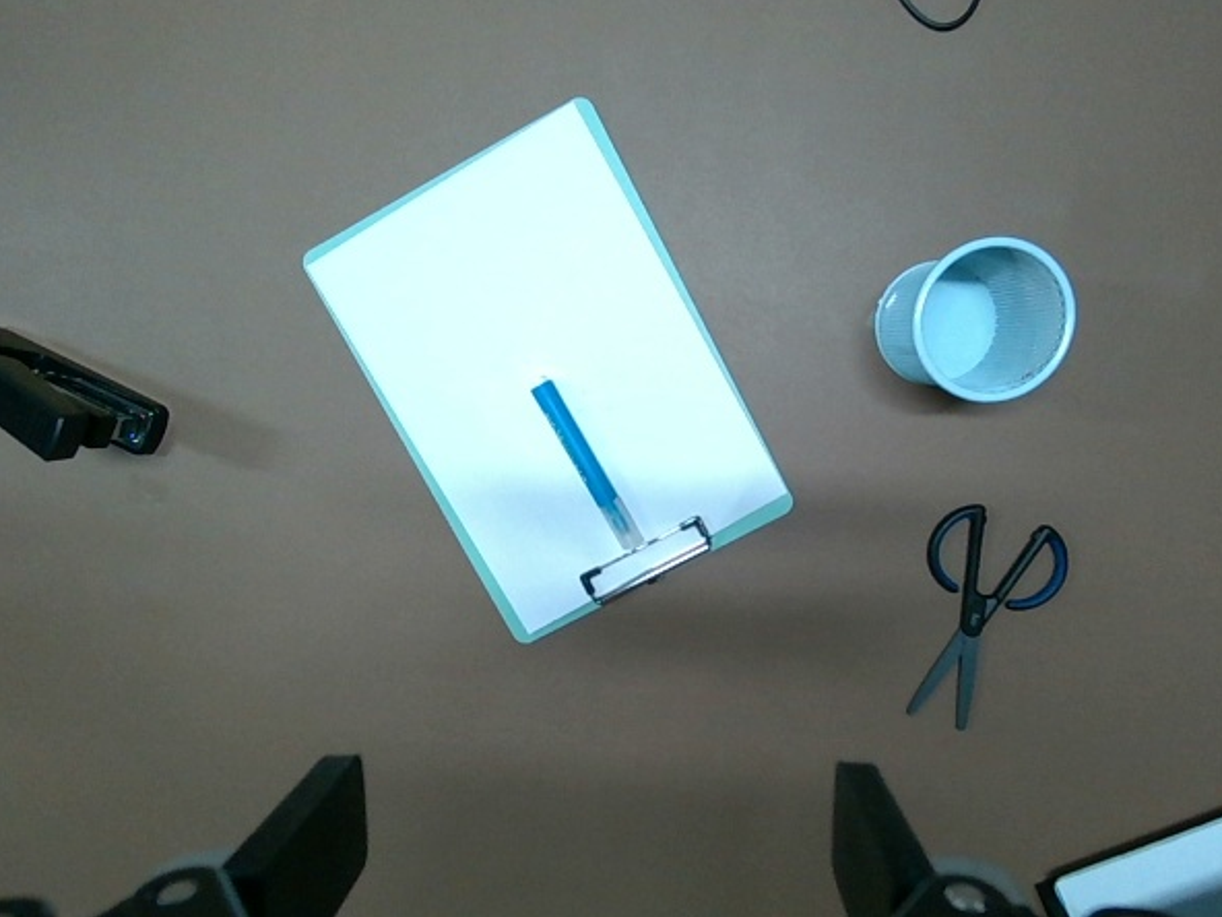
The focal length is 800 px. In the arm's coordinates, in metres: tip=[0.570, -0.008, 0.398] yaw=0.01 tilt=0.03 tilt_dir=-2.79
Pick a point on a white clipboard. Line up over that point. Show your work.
White clipboard: pixel (519, 271)
Spot straight below the gripper: (656, 504)
Error right in the picture ≈ -0.090 m
Error up in the picture ≈ 0.159 m
Picture right, in the arm's axes = (cos(yaw), sin(yaw)) = (cos(0.01), sin(0.01)) = (1.000, 0.010)
Picture up, in the arm's axes = (-sin(yaw), cos(yaw)) = (-0.010, 1.000)
Move = error right × picture right + error up × picture up = -0.090 × (1.000, 0.010) + 0.159 × (-0.010, 1.000) = (-0.092, 0.158) m
Target = tip + move = (0.570, -0.008) + (-0.092, 0.158) = (0.478, 0.150) m
Length of the move = √((-0.092)² + 0.158²) = 0.183 m
Lined up to begin with (within 0.02 m)? 0.183 ≥ 0.02, so no
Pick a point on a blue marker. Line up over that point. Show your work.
Blue marker: pixel (552, 403)
Spot straight below the gripper: (656, 504)
Error right in the picture ≈ -0.069 m
Error up in the picture ≈ 0.071 m
Picture right, in the arm's axes = (cos(yaw), sin(yaw)) = (cos(0.01), sin(0.01)) = (1.000, 0.010)
Picture up, in the arm's axes = (-sin(yaw), cos(yaw)) = (-0.010, 1.000)
Move = error right × picture right + error up × picture up = -0.069 × (1.000, 0.010) + 0.071 × (-0.010, 1.000) = (-0.070, 0.070) m
Target = tip + move = (0.570, -0.008) + (-0.070, 0.070) = (0.500, 0.062) m
Length of the move = √((-0.070)² + 0.070²) = 0.099 m
Lined up to begin with (within 0.02 m)? 0.099 ≥ 0.02, so no
